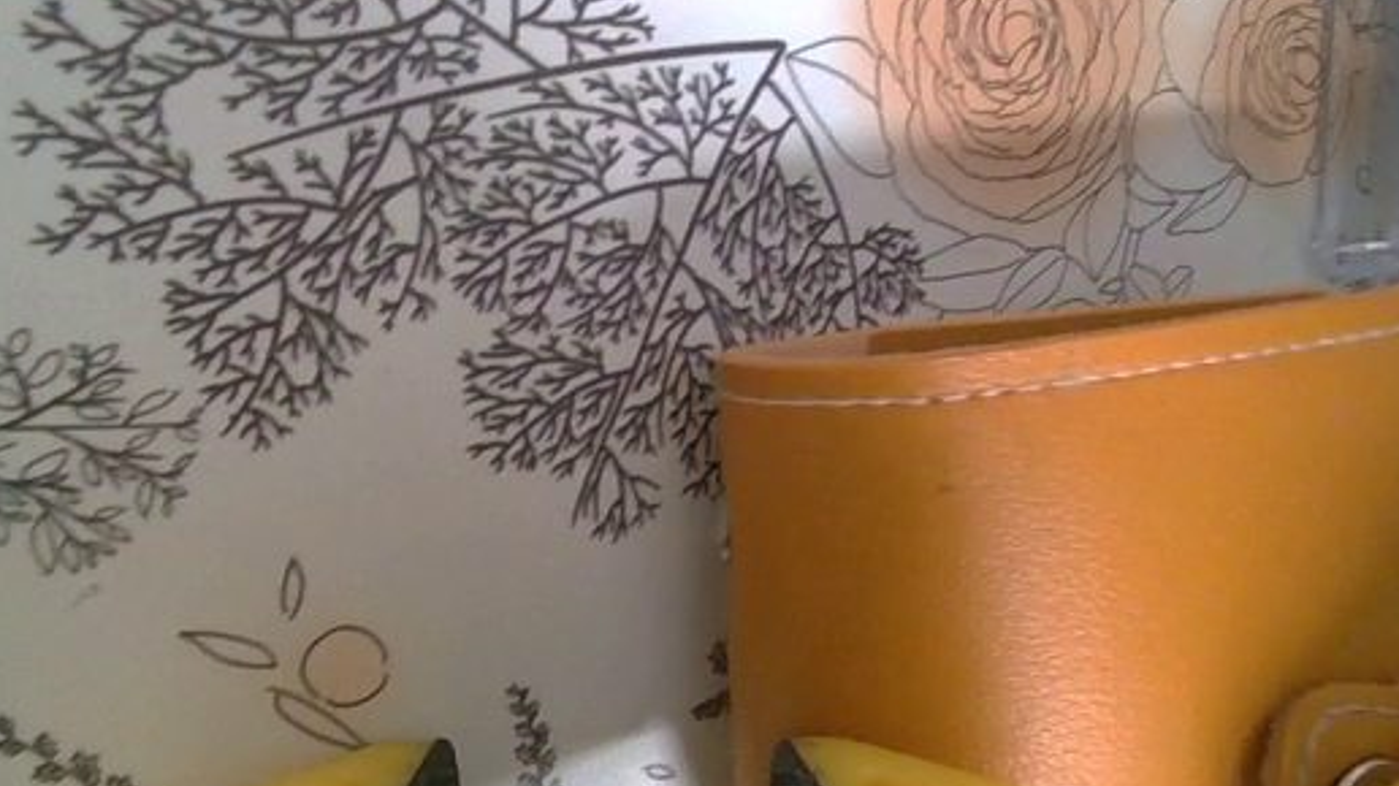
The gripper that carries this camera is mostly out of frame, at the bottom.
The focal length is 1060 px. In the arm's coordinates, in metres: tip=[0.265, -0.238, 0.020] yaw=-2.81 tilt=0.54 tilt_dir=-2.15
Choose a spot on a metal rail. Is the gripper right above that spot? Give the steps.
Metal rail: at (1384, 20)
Where the gripper would land: (592, 750)
Gap right in the image ≈ 0.103 m
Gap up in the image ≈ 0.074 m
Image right, in the arm's axes = (cos(yaw), sin(yaw)) = (cos(-2.81), sin(-2.81)) = (-0.946, -0.326)
Image up, in the arm's axes = (-sin(yaw), cos(yaw)) = (0.326, -0.946)
Move = gap right * image right + gap up * image up = 0.103 * (-0.946, -0.326) + 0.074 * (0.326, -0.946) = (-0.073, -0.104) m
Goal = tip + move = (0.265, -0.238) + (-0.073, -0.104) = (0.192, -0.342) m
Length of the move = sqrt((-0.073)^2 + (-0.104)^2) = 0.127 m
Lined up (within 0.02 m)? 0.127 >= 0.02, so no
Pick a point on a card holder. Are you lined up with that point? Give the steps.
Card holder: at (1088, 559)
Where the gripper would land: (592, 750)
Gap right in the image ≈ 0.040 m
Gap up in the image ≈ 0.019 m
Image right, in the arm's axes = (cos(yaw), sin(yaw)) = (cos(-2.81), sin(-2.81)) = (-0.946, -0.326)
Image up, in the arm's axes = (-sin(yaw), cos(yaw)) = (0.326, -0.946)
Move = gap right * image right + gap up * image up = 0.040 * (-0.946, -0.326) + 0.019 * (0.326, -0.946) = (-0.032, -0.031) m
Goal = tip + move = (0.265, -0.238) + (-0.032, -0.031) = (0.233, -0.269) m
Length of the move = sqrt((-0.032)^2 + (-0.031)^2) = 0.045 m
Lined up (within 0.02 m)? 0.045 >= 0.02, so no
